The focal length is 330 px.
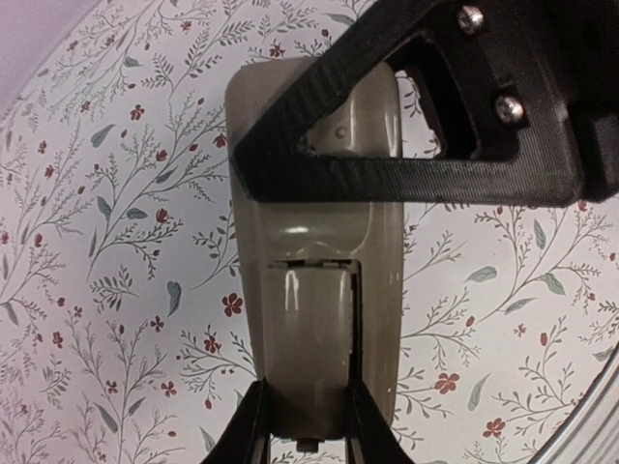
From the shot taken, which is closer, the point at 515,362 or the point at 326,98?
the point at 326,98

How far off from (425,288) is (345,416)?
0.15 meters

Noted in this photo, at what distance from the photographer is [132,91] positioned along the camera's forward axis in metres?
0.28

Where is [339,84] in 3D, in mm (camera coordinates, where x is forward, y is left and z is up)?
(68, -7, 31)

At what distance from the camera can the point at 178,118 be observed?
0.27m

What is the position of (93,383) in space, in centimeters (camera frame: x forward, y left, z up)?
(23.7, 19.7, -14.4)

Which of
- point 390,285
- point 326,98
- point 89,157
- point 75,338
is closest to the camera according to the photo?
point 326,98

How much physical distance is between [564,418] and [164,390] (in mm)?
336

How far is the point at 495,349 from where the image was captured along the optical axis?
0.678ft

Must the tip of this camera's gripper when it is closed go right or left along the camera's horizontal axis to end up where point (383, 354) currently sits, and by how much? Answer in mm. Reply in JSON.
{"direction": "right", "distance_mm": 23}

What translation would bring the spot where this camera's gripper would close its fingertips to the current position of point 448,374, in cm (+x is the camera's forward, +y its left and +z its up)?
(11.6, -10.2, -5.4)

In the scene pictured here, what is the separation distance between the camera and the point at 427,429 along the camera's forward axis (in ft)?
0.67

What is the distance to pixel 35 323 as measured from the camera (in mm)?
254

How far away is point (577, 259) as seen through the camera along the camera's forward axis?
207mm

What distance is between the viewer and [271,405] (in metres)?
0.09

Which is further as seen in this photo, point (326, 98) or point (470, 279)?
point (470, 279)

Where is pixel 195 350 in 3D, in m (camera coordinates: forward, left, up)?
(0.232, 0.085, -0.095)

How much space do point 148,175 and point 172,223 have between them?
5.2 centimetres

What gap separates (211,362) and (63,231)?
0.646ft

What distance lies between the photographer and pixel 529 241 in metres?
0.22

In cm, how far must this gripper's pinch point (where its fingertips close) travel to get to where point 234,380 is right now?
15.6

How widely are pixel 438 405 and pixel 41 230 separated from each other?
0.40 metres

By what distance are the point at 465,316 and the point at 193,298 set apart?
0.20 meters

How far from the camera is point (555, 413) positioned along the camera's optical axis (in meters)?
0.19

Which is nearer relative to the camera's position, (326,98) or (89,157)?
(326,98)

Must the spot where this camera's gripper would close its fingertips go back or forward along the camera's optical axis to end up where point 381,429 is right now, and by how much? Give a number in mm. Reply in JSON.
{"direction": "back", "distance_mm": 27}

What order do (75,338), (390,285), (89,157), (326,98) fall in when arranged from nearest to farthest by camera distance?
(326,98), (390,285), (75,338), (89,157)
